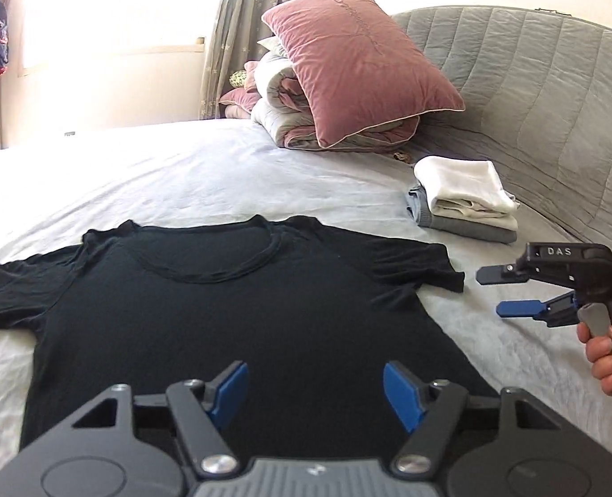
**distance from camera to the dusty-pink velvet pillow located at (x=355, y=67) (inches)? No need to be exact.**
30 inches.

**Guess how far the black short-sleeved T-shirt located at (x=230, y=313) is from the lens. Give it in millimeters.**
284 millimeters.

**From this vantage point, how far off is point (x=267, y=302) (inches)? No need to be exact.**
12 inches.

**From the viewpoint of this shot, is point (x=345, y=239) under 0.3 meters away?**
No.

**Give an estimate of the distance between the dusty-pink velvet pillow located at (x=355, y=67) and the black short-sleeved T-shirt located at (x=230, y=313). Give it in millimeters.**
733 millimeters.

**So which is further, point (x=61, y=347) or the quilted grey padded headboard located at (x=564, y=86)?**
The quilted grey padded headboard located at (x=564, y=86).

